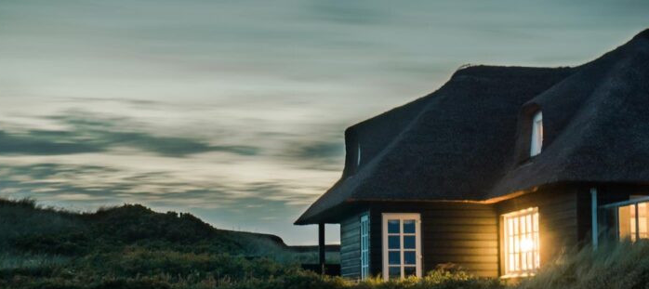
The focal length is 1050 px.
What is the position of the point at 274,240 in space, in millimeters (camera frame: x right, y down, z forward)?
(-3185, 6138, 67456)

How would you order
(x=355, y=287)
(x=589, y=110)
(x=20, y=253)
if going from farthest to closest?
(x=20, y=253) > (x=589, y=110) > (x=355, y=287)

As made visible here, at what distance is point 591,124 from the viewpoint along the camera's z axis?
78.1 feet

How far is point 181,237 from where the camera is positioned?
4699cm

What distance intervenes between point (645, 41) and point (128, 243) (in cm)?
2465

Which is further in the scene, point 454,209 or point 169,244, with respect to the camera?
point 169,244

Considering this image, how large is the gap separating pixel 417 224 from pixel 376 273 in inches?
66.9

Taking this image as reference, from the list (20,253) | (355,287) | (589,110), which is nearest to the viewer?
(355,287)

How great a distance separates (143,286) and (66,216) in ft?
95.6

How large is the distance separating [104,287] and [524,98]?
50.3ft

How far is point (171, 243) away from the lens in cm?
4480

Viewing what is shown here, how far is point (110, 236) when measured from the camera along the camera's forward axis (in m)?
44.9

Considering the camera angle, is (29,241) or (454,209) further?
(29,241)

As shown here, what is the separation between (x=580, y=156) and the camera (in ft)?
74.8

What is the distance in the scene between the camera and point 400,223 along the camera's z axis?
27.8 meters

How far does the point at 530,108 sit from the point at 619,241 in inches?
397

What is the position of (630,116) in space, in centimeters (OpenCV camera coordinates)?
(707, -65, 2409)

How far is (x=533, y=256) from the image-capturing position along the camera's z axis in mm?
26074

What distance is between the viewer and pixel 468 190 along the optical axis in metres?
27.6

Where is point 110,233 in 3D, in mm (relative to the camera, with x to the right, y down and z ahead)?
(-9248, 3857, 45682)

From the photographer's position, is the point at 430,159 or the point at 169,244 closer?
the point at 430,159

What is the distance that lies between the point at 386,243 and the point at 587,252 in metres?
10.4

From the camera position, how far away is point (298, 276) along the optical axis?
21630 millimetres
